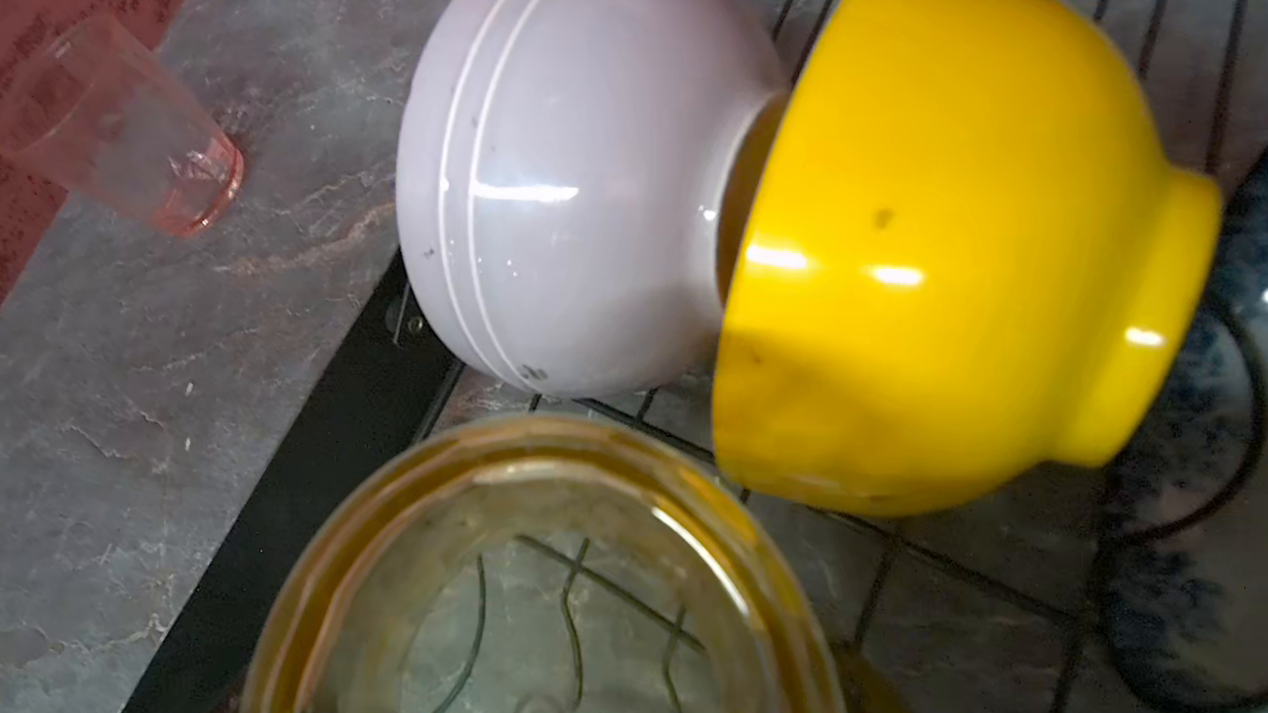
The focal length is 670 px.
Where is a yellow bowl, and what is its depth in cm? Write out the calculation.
Pixel: (979, 241)
Endpoints: (757, 192), (1183, 332)
Apparent size = √((1183 - 757)² + (332 - 192)²) = 448 px
Physical size ≈ 6.7 cm
Distance = focal length × physical size / apparent size = 670 × 6.7 / 448 = 10.0 cm
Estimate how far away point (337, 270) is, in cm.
32.0
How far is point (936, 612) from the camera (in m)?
0.16
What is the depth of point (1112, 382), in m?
0.10
